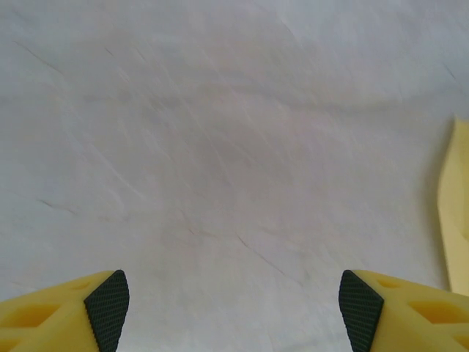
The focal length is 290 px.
1. Q: lateral offset of the yellow creased paper sheet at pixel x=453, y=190 from the end effector's fingertips. No need to be exact.
Should be 19 centimeters to the right.
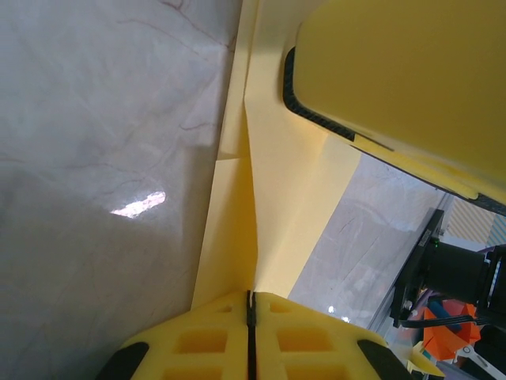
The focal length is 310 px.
2. Q: lateral offset of the yellow creased paper sheet at pixel x=283, y=172 from the end effector's fingertips. No need to be exact.
Should be 1 centimeter to the right.
